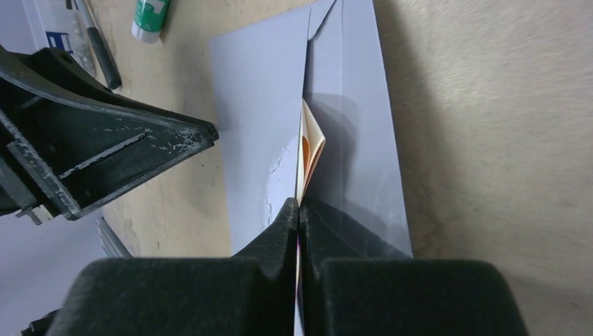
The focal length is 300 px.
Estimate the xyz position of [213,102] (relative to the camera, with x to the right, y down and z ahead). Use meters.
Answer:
(-0.061, -0.048, 0.209)

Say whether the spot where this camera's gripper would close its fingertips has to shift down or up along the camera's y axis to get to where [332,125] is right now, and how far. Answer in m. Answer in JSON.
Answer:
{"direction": "up", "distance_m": 0.047}

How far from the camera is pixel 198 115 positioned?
228mm

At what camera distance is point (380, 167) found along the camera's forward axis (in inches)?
4.78

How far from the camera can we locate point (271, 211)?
0.182 metres

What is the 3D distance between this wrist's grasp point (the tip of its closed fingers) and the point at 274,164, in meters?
0.041

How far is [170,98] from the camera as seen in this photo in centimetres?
25.8

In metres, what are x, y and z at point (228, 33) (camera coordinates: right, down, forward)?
(-0.044, -0.082, 0.179)

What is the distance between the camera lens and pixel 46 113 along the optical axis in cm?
16.1

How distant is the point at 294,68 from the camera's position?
0.145 m

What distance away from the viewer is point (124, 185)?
17.1 centimetres

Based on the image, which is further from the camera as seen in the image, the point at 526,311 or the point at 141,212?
the point at 141,212

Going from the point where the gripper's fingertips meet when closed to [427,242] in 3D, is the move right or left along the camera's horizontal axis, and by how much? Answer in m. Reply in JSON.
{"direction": "right", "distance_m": 0.050}

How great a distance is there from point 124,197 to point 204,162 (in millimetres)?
304

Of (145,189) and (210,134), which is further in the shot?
(145,189)

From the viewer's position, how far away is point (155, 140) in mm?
173

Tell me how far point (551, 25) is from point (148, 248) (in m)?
0.470

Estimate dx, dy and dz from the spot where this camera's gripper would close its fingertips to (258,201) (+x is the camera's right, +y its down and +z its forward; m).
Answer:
(-0.026, -0.007, 0.045)

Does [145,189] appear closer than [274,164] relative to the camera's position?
No

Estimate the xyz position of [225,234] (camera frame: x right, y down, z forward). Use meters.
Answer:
(-0.061, 0.050, 0.241)

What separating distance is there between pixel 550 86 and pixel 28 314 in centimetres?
91.5

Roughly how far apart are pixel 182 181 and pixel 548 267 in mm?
268

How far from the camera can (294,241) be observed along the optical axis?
0.319 ft

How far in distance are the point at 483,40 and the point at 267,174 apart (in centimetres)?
12.3

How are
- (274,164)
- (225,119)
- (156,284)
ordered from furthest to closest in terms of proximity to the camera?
(225,119), (274,164), (156,284)

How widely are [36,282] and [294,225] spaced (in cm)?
79.0

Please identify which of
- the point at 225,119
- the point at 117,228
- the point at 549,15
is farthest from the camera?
the point at 117,228
